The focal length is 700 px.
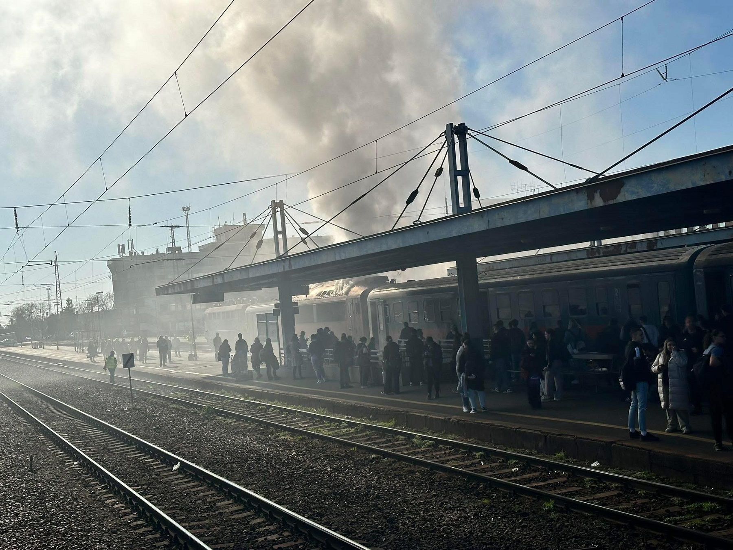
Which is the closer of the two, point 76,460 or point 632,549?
point 632,549

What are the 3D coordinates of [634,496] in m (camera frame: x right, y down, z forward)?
(3.16, 2.61, 8.21)

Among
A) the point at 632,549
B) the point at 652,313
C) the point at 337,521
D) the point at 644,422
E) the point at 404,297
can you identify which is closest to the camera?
the point at 632,549

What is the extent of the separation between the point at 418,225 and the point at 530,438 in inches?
239

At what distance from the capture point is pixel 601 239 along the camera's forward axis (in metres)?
18.8

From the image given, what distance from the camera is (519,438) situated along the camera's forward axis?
37.7 ft

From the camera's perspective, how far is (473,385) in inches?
532

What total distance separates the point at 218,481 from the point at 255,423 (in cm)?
604

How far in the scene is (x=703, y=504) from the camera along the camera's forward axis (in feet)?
25.1

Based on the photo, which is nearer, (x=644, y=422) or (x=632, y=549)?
(x=632, y=549)

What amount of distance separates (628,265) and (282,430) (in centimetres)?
958

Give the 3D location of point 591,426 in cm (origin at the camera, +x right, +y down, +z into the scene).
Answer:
(365, 246, 1132)

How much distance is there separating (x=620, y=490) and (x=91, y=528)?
673 centimetres

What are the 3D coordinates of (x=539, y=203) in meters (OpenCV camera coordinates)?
(3.20, -1.31, 12.85)

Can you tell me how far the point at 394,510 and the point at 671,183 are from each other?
6.24 metres

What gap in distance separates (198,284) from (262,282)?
10.0ft

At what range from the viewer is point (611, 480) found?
28.9 ft

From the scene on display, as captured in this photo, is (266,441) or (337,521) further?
(266,441)

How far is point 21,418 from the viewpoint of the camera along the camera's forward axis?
884 inches

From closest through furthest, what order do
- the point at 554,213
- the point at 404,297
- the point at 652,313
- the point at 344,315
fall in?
1. the point at 554,213
2. the point at 652,313
3. the point at 404,297
4. the point at 344,315

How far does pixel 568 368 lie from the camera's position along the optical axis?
15750 millimetres

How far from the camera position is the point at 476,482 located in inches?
375

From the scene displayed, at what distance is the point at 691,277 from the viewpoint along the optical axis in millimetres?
16359
